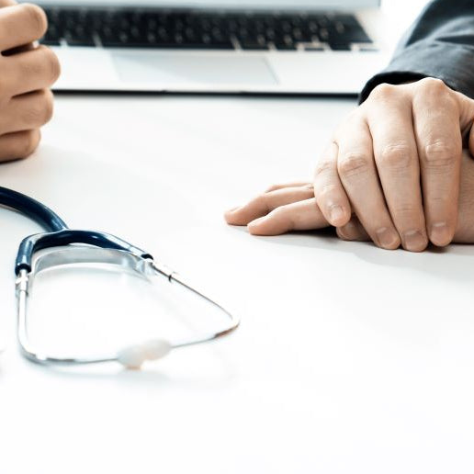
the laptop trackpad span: 10.5 cm.
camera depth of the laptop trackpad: 95.2 cm.
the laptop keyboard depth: 102.6 cm.
